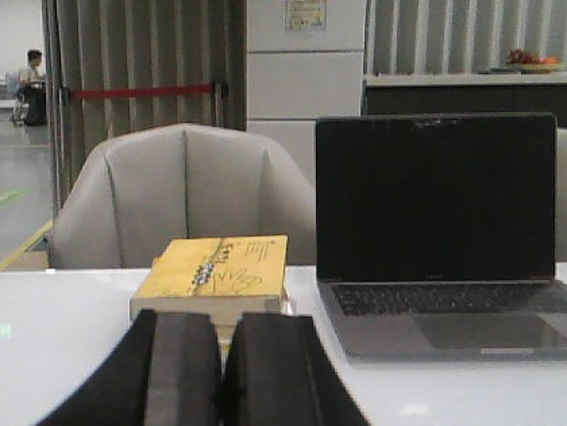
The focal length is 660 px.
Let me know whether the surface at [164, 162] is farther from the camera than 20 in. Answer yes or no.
Yes.
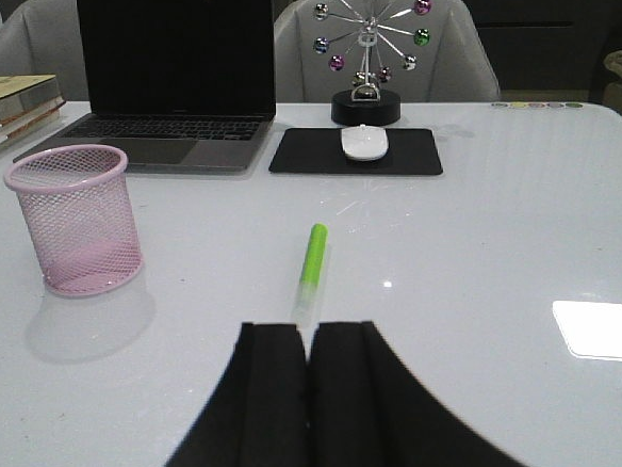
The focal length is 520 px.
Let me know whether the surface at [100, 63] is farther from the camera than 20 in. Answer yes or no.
Yes.
